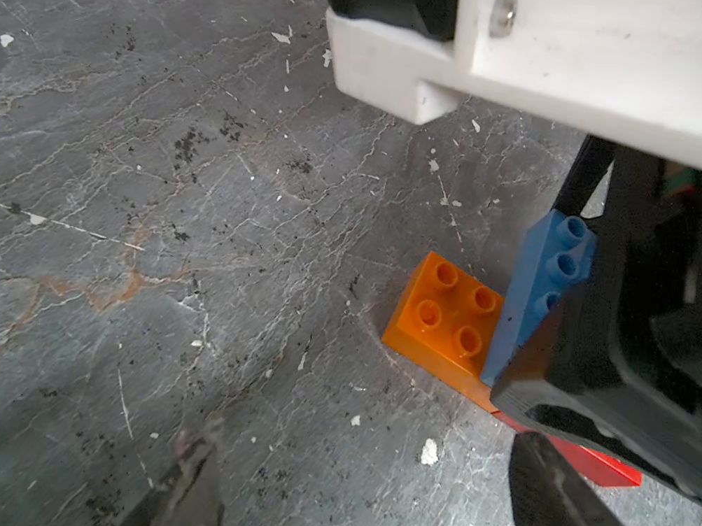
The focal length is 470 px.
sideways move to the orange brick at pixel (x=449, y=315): right: 3 centimetres
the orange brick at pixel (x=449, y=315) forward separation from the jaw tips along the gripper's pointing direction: 7 centimetres
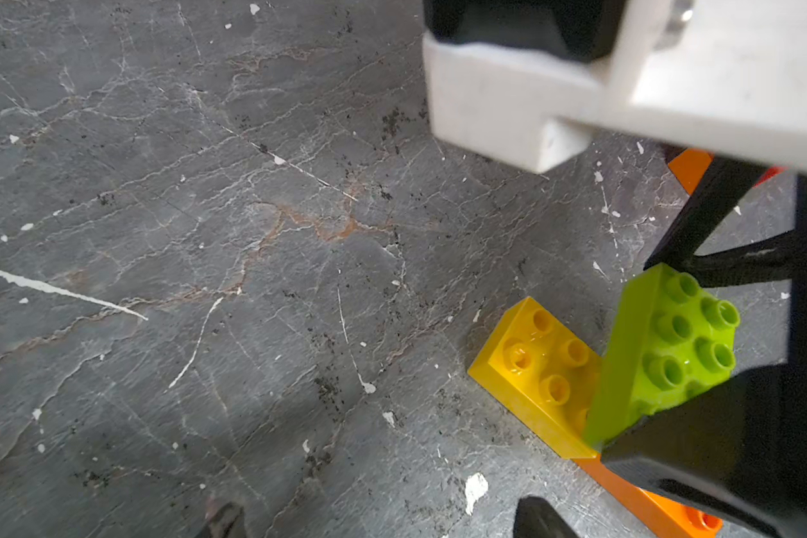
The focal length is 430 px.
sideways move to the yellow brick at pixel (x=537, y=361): right: 5 centimetres
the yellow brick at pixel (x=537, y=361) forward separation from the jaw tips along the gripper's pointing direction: 6 centimetres
